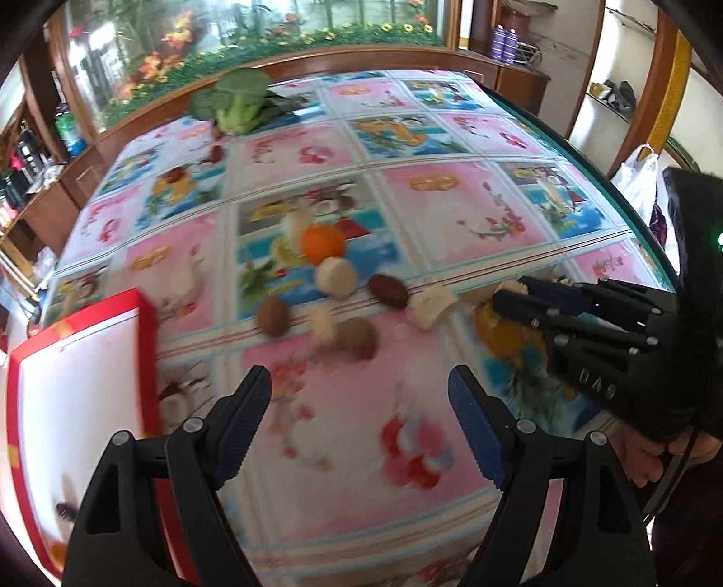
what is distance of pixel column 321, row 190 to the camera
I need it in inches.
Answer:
9.6 inches
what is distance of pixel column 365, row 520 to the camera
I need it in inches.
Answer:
4.5 inches
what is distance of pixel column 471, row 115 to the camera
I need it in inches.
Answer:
13.9 inches
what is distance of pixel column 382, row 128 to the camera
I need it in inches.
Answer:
12.3 inches
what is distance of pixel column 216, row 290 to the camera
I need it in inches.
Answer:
7.6 inches
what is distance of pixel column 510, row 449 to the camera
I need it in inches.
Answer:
2.4 inches
